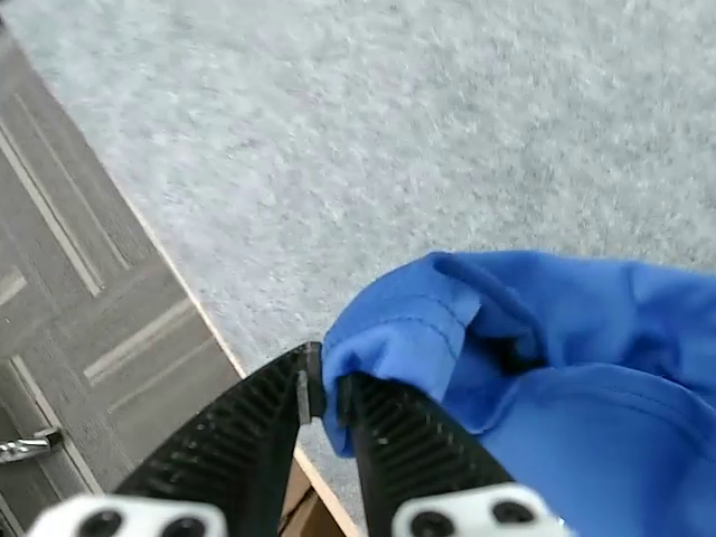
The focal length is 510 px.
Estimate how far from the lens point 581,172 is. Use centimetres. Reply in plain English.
The depth of point 581,172 is 23.4 centimetres.
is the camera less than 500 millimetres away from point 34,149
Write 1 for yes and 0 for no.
0
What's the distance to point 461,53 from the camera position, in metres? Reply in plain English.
The z-distance from the camera to point 461,53 is 0.240 metres.
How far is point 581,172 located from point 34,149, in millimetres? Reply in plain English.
Going straight from point 581,172 to point 34,149 covers 1159 millimetres.
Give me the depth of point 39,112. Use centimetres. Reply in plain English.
Point 39,112 has a depth from the camera of 107.1 centimetres.
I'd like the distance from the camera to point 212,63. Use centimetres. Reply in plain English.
Point 212,63 has a depth from the camera of 26.2 centimetres.
